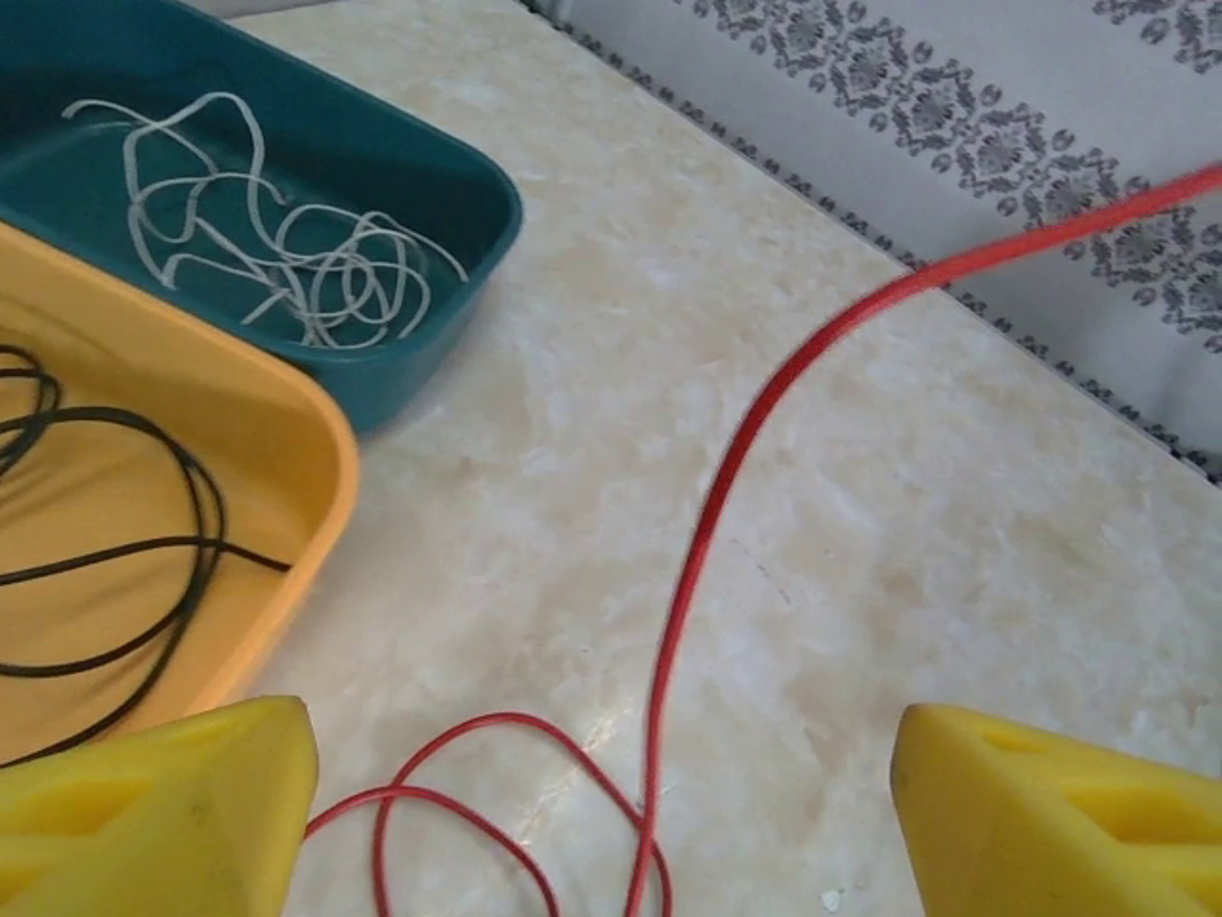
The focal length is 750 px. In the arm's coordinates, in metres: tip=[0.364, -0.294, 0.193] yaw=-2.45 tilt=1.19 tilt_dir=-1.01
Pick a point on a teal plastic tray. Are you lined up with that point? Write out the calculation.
Teal plastic tray: pixel (346, 151)
Going straight down, the gripper lands: below the image
Gap right in the image ≈ -0.097 m
Gap up in the image ≈ 0.325 m
Image right, in the arm's axes = (cos(yaw), sin(yaw)) = (cos(-2.45), sin(-2.45)) = (-0.770, -0.638)
Image up, in the arm's axes = (-sin(yaw), cos(yaw)) = (0.638, -0.770)
Move = gap right × image right + gap up × image up = -0.097 × (-0.770, -0.638) + 0.325 × (0.638, -0.770) = (0.282, -0.188) m
Target = tip + move = (0.364, -0.294) + (0.282, -0.188) = (0.646, -0.482) m
Length of the move = √(0.282² + (-0.188)²) = 0.339 m
Lined up (within 0.02 m)? 0.339 ≥ 0.02, so no
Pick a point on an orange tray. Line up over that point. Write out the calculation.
Orange tray: pixel (96, 486)
Going straight down, the gripper lands: below the image
Gap right in the image ≈ -0.138 m
Gap up in the image ≈ 0.133 m
Image right, in the arm's axes = (cos(yaw), sin(yaw)) = (cos(-2.45), sin(-2.45)) = (-0.770, -0.638)
Image up, in the arm's axes = (-sin(yaw), cos(yaw)) = (0.638, -0.770)
Move = gap right × image right + gap up × image up = -0.138 × (-0.770, -0.638) + 0.133 × (0.638, -0.770) = (0.191, -0.014) m
Target = tip + move = (0.364, -0.294) + (0.191, -0.014) = (0.555, -0.308) m
Length of the move = √(0.191² + (-0.014)²) = 0.192 m
Lined up already (within 0.02 m)? 0.192 ≥ 0.02, so no
